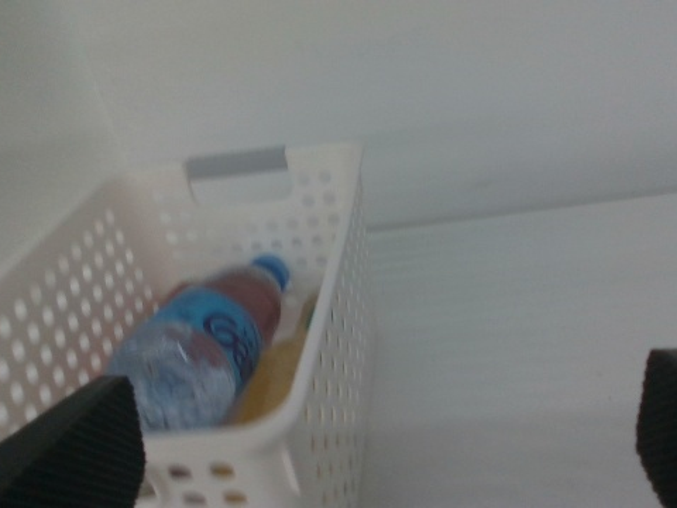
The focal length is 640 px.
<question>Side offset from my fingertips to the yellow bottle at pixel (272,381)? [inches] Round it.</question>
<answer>2 inches to the left.</answer>
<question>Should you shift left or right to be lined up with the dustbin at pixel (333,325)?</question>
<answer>Left.</answer>
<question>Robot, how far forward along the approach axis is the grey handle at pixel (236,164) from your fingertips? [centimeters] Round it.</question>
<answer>Roughly 33 centimeters.</answer>
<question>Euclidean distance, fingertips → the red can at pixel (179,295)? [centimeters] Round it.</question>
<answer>Roughly 26 centimeters.</answer>
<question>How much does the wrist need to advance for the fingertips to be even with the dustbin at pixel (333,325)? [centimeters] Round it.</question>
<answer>Roughly 14 centimeters.</answer>
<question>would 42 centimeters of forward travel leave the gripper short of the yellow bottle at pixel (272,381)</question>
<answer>No.</answer>
